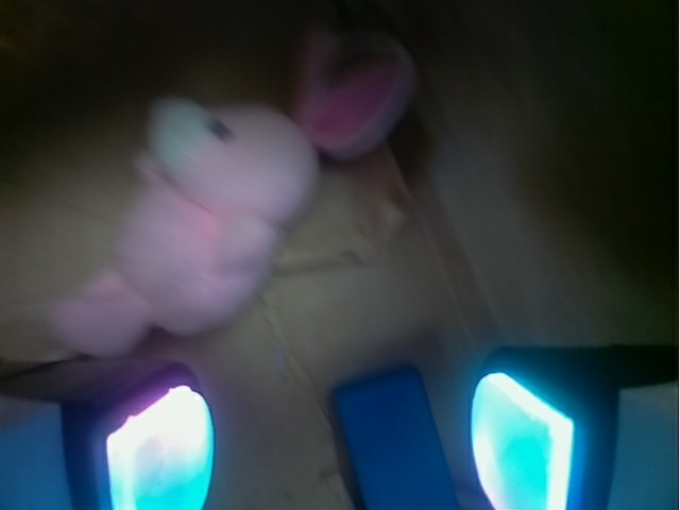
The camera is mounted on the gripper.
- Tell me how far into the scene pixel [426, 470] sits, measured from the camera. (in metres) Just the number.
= 0.118
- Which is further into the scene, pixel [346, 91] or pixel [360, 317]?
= pixel [360, 317]
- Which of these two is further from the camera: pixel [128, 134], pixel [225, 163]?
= pixel [128, 134]
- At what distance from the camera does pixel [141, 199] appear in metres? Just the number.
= 0.095
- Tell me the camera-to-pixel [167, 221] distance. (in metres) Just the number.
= 0.090
